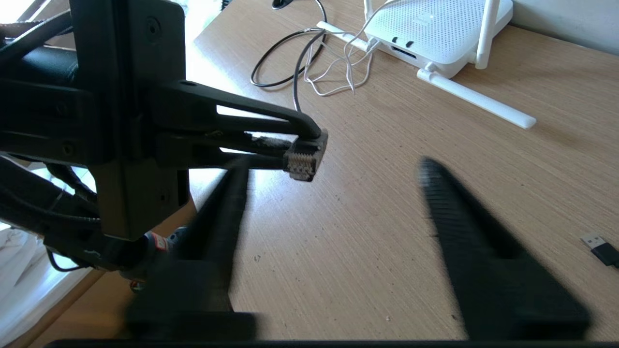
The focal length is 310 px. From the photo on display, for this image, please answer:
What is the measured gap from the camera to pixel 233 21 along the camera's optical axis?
937 mm

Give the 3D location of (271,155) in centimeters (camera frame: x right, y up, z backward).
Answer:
(-1.8, 0.8, -13.8)

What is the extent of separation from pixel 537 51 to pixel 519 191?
0.18m

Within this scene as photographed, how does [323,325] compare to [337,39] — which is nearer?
[323,325]

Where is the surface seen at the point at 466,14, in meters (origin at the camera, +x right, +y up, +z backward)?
(0.211, 0.216, -0.420)

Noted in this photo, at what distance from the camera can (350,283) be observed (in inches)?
14.47

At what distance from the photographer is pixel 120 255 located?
0.45 m

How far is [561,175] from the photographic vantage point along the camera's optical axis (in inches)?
11.95

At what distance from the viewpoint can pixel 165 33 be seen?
0.445 ft

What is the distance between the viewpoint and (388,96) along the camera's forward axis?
0.47 m

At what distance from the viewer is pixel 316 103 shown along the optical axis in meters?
0.56

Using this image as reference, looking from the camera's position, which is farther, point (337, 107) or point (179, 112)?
point (337, 107)

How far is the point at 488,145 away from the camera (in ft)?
1.16

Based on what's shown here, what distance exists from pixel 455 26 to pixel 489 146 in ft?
0.60

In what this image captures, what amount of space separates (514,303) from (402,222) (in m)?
0.32

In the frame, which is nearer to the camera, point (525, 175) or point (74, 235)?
point (525, 175)

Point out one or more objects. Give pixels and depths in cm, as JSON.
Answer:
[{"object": "USB-like plug", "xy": [599, 246], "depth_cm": 26.2}, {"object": "white router", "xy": [435, 34], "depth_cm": 43.6}]

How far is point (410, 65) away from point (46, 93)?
46.3cm
